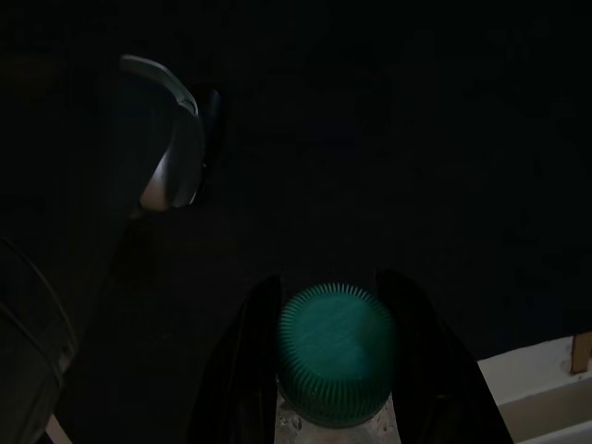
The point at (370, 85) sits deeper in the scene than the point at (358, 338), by 0.452 metres.
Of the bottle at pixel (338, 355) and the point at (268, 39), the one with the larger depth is the point at (268, 39).
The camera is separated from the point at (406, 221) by 0.597 metres.
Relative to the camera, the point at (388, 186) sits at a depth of 0.577 metres.
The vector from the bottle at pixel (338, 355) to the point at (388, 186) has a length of 0.523 metres.
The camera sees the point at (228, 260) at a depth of 0.581 metres.
